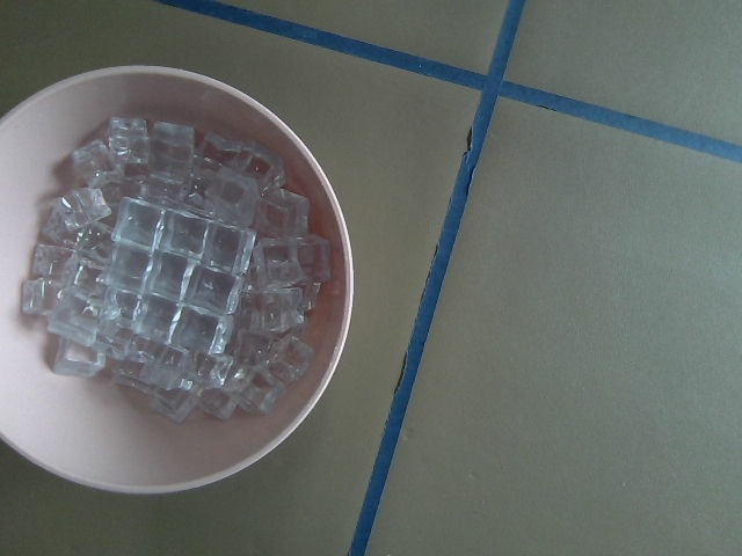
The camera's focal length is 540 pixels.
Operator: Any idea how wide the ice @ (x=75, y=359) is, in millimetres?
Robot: 25 mm.
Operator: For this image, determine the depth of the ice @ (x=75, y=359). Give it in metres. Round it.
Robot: 0.30 m.
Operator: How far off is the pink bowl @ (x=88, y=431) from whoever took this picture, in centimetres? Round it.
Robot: 29 cm.
